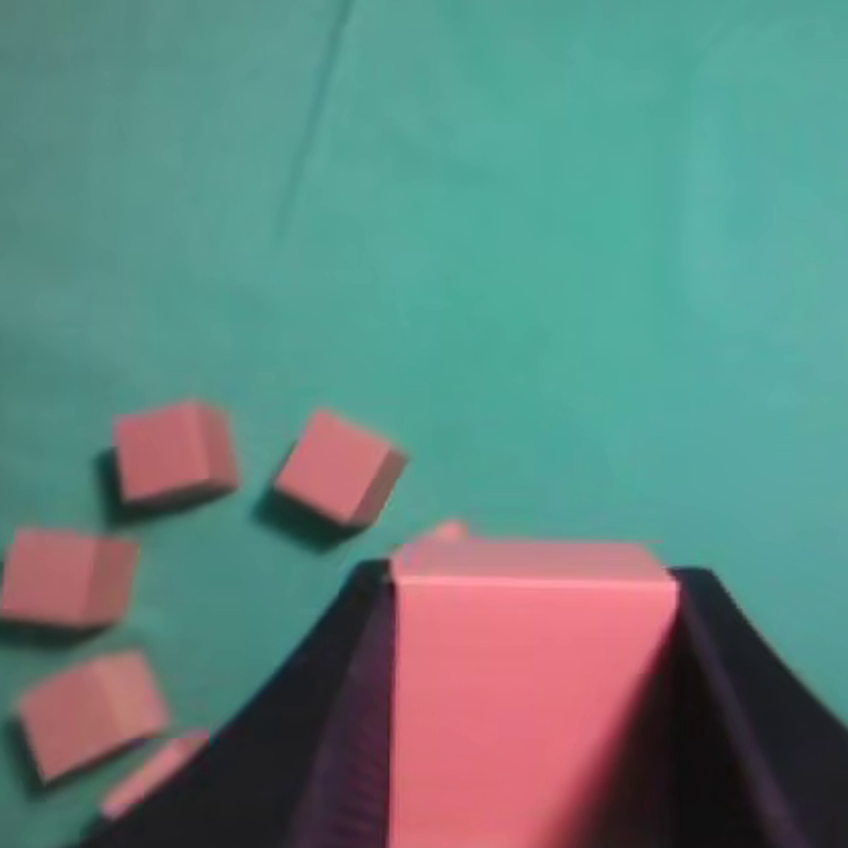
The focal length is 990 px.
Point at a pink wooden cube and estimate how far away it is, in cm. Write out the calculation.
Location: (102, 704)
Edges: (70, 667), (109, 754)
Size in the image = sqrt((109 - 70)^2 + (754 - 667)^2) = 95 px
Real size ≈ 3.0 cm
Distance = focal length * real size / size in the image = 990 * 3.0 / 95 = 31.3 cm
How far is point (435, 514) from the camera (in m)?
0.354
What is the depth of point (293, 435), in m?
0.362
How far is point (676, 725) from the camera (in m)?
0.109
